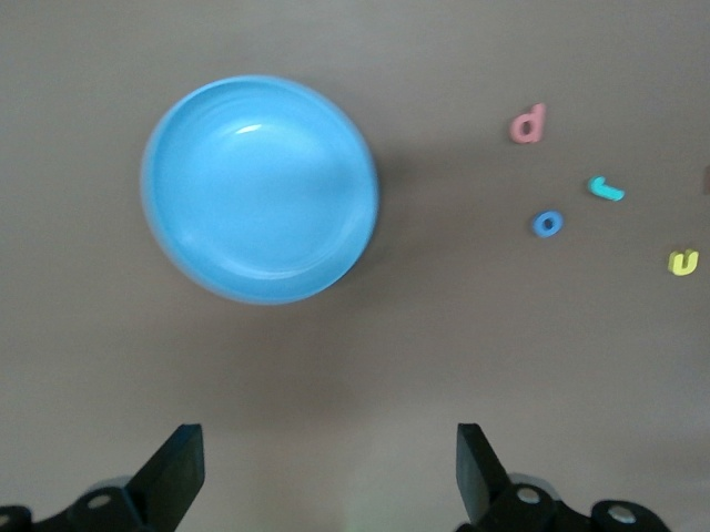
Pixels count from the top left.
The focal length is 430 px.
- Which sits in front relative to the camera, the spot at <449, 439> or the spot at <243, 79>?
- It's the spot at <243, 79>.
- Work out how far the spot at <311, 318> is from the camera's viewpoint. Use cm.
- 44.4 centimeters, roughly.
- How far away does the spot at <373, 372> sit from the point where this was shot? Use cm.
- It's about 47.0 centimeters away.
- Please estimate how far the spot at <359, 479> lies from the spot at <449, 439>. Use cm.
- I'd say 12.3 centimeters.
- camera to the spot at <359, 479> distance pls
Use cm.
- The depth is 52.8 centimeters.
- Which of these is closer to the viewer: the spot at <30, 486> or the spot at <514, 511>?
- The spot at <514, 511> is the nearer one.
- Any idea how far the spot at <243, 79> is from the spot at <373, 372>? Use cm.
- They're about 31.3 centimeters apart.
